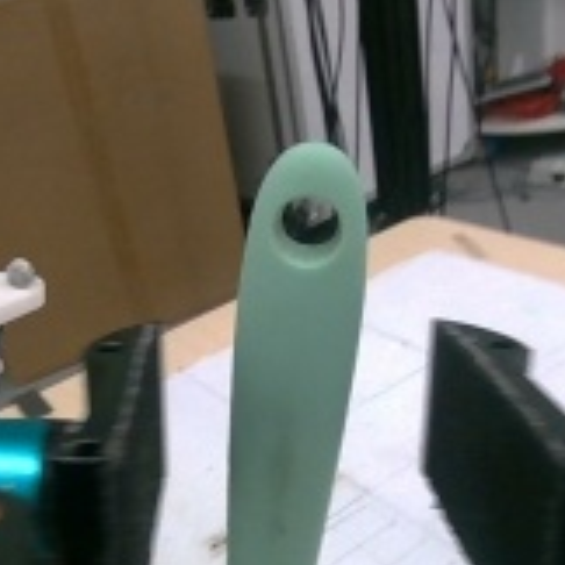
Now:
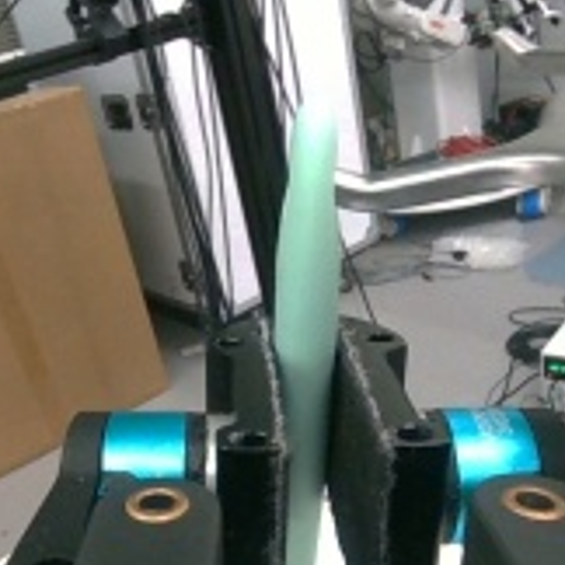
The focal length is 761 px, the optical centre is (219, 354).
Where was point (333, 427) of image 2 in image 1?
moved
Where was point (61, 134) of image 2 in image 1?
[169, 6]
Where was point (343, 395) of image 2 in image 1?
on the gripper
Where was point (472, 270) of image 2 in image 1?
out of view
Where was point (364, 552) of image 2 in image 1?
on the gripper
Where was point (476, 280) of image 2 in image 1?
out of view
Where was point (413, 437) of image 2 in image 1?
on the gripper
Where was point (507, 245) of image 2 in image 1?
out of view
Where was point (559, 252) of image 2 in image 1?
out of view
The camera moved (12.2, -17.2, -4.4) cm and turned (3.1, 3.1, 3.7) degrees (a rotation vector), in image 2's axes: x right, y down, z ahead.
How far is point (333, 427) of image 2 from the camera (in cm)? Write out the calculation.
Same point in image 1: it moved, so can't triangulate
Depth by eye ≈ 10.2 cm
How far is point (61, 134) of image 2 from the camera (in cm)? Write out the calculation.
Same point in image 1: (169, 6)
Lens distortion: small
Without the rotation = (169, 6) rotated by (-3.1, -3.1, -3.7) degrees = (108, 58)
Shift in y = 58 - 134 = -76 px
Pixels from centre = 58 - 354 = -296 px
Depth = (focal length * move down - pixels from centre * move ahead) / shift = (761 * (-17.2) - (-296) * (-4.4)) / (-76) = (-13089.2 - 1302.4) / (-76) = -14391.6 / (-76) = 189.4 cm
